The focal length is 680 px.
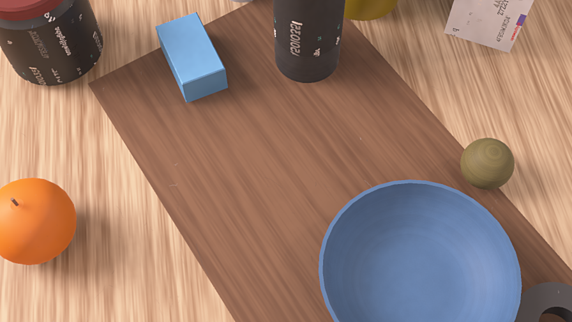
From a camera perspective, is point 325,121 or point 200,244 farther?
point 325,121

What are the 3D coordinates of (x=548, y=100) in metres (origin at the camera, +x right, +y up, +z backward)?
(0.236, 0.054, -0.613)

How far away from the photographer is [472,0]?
60.0 cm

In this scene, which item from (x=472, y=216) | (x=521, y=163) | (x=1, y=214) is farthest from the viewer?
(x=521, y=163)

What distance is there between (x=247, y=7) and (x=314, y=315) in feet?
1.01

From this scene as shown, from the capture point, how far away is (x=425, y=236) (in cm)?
54.7

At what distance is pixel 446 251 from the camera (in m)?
0.54

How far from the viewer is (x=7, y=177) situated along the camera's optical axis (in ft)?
1.90

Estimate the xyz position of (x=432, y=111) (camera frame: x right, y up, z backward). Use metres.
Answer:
(0.131, 0.044, -0.608)

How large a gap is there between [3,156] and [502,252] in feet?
1.38

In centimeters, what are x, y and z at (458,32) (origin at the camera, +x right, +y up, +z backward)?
(16.2, 12.1, -63.9)

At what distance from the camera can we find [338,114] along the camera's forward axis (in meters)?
0.61

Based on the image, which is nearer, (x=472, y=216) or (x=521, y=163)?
(x=472, y=216)

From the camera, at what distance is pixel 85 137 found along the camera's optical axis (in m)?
0.60

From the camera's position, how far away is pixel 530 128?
600 millimetres

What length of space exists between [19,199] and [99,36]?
189 mm

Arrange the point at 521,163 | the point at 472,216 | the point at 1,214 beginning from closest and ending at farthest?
the point at 1,214
the point at 472,216
the point at 521,163

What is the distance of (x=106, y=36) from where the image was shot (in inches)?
25.53

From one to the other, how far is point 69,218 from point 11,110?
152 mm

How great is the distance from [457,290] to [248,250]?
0.546 feet

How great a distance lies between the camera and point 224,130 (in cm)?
59.9

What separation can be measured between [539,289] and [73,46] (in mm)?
428
